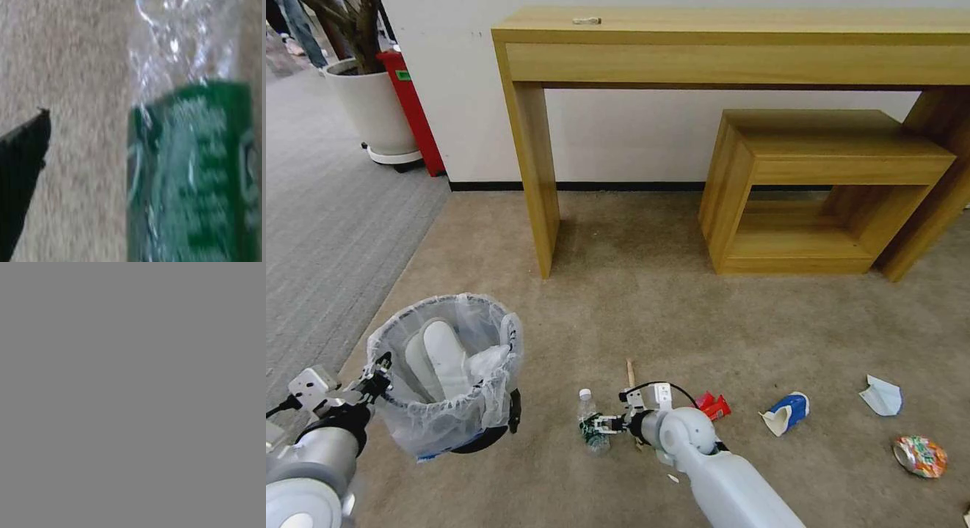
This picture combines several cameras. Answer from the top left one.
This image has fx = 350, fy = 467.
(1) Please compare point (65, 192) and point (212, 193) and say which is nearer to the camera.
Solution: It looks like point (212, 193) is nearer.
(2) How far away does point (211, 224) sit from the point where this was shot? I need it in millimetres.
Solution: It's about 102 mm away.
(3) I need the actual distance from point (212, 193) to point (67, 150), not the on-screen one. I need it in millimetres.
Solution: Approximately 126 mm.
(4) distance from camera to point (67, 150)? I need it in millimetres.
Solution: Roughly 211 mm from the viewpoint.
